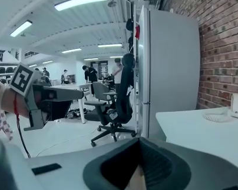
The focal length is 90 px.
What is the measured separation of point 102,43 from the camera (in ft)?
12.121

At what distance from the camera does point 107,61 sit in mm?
3848

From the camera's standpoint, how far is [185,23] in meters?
0.508

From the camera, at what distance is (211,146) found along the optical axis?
0.123 metres

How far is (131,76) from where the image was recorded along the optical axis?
1058 mm

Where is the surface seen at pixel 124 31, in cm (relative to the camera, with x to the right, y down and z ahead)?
(11.8, -243.2, 300.2)

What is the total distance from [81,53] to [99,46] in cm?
91.0

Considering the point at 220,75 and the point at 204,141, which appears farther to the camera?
the point at 220,75

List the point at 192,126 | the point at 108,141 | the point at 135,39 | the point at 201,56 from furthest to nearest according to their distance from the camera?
the point at 108,141
the point at 135,39
the point at 201,56
the point at 192,126

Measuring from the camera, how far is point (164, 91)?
2.149 ft

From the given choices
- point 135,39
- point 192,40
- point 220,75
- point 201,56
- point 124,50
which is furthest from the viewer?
point 124,50

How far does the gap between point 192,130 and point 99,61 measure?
4181 millimetres

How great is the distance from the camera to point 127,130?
127.9 cm

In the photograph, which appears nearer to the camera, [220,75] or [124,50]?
[220,75]

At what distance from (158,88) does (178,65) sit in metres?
0.256

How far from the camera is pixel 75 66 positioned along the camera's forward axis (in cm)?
408.9

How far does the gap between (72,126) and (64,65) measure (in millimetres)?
3665

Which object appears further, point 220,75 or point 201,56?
point 201,56

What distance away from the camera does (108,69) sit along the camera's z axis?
3907mm

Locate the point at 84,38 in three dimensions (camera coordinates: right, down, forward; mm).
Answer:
(-1605, -2488, 3617)

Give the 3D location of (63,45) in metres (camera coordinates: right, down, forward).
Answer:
(-2.806, -2.403, 3.889)

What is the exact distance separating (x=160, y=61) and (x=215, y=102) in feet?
1.916

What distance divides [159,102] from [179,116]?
39.0cm
